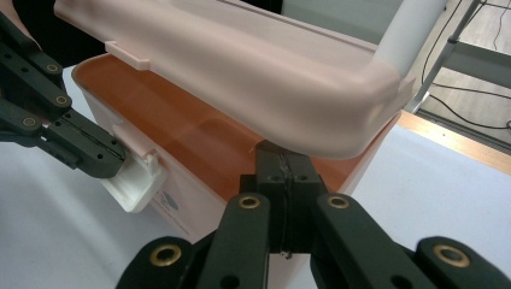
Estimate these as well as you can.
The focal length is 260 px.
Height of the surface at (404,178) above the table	0.000 metres.
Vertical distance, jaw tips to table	0.150 metres.
